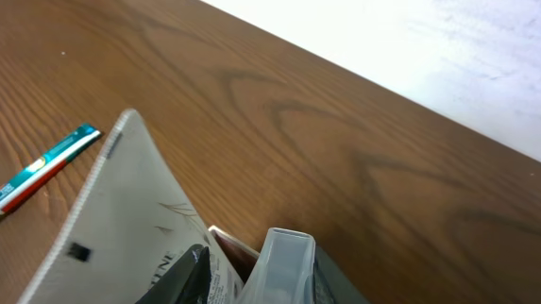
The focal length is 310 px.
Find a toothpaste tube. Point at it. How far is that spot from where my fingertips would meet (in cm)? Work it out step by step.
Where the fingertips would meet: at (253, 271), depth: about 9.5 cm
Toothpaste tube: at (36, 175), depth: about 31.5 cm
Forward = object depth - fingertip depth = 31.5 - 9.5 = 22.0 cm
Right of the fingertips: about -22.6 cm
Down from the fingertips: about -1.8 cm
Total distance = sqrt(forward^2 + right^2 + down^2) = sqrt(22.0^2 + (-22.6)^2 + (-1.8)^2) = 31.6 cm
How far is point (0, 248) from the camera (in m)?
0.295
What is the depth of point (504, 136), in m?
0.290
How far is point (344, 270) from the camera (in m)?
0.255
